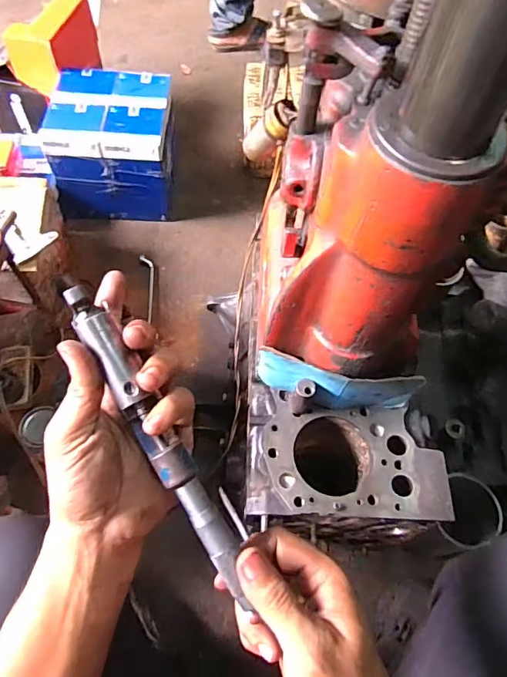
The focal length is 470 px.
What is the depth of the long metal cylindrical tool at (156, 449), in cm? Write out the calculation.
Edges: (63, 279), (252, 611)
Real size parallel to the image plane: about 22.4 cm
Size in pixels = sqrt((252 - 63)^2 + (611 - 279)^2) = 382 px
Depth = focal length * real size / size in pixels = 470 * 22.4 / 382 = 27.6 cm
